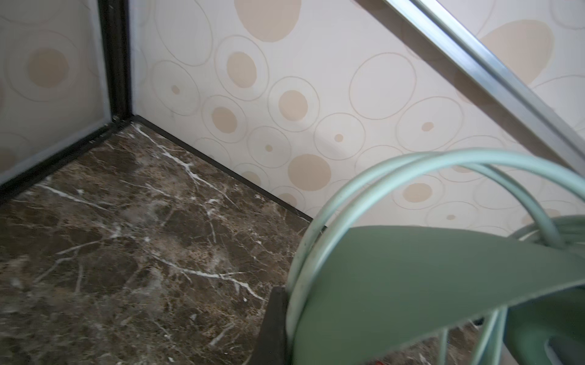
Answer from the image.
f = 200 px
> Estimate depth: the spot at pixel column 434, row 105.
~34.8 centimeters.
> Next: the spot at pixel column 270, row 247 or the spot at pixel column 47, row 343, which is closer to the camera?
The spot at pixel column 47, row 343.
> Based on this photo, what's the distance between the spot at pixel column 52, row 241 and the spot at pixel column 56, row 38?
~27.6 centimeters.
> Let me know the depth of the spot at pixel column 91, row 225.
~31.0 centimeters.
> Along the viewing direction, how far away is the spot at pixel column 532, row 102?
~28.6 centimeters.
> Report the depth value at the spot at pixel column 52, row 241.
~28.0 centimeters.
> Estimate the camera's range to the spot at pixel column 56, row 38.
~30.1 centimeters.
